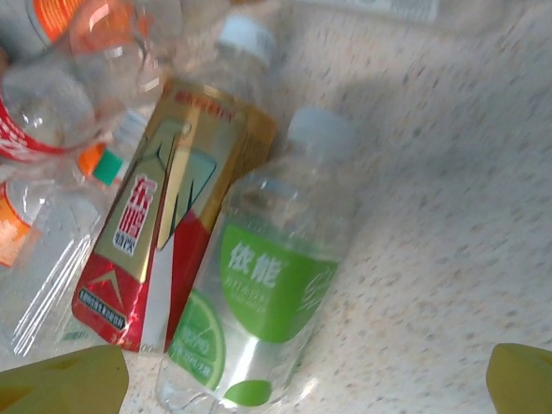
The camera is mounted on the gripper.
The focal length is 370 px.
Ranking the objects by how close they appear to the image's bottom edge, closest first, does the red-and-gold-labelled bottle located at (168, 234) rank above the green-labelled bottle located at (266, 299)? No
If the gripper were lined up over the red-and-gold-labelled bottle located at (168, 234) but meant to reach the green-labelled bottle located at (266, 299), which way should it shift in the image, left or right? Right
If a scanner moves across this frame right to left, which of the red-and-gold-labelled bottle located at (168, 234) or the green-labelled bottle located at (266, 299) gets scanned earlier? The green-labelled bottle
